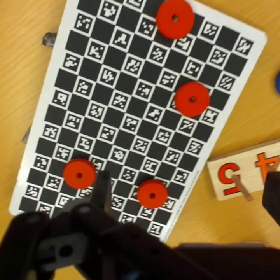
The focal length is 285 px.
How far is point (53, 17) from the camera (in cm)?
29.8
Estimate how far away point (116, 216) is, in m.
0.357
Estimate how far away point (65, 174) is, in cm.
32.5
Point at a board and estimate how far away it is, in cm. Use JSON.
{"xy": [114, 91], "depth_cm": 30.4}
